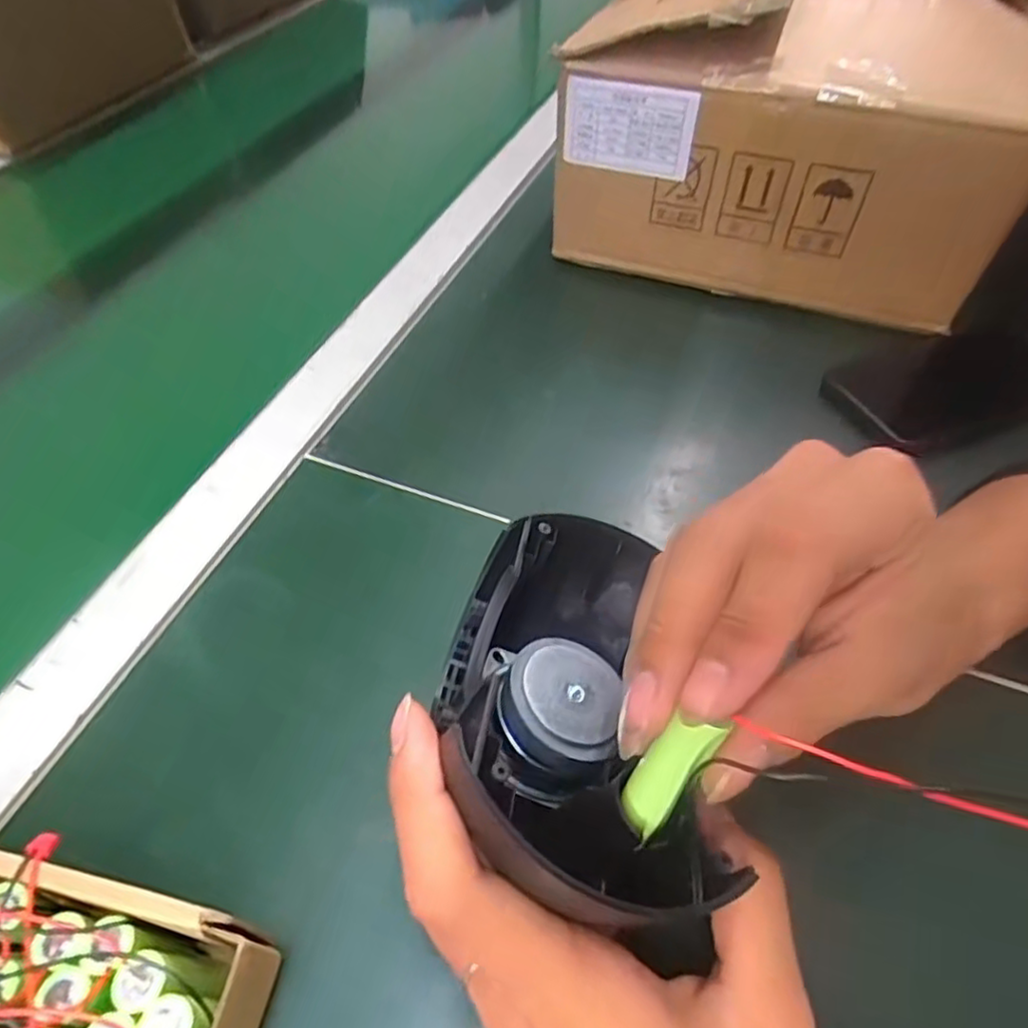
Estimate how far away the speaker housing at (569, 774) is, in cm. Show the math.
Endpoints: (525, 516), (666, 976)
Physical size ≈ 15.4 cm
Apparent size = sqrt((666 - 525)^2 + (976 - 516)^2) = 481 px
Focal length ≈ 660 px
Distance = focal length * physical size / apparent size = 660 * 15.4 / 481 = 21.1 cm
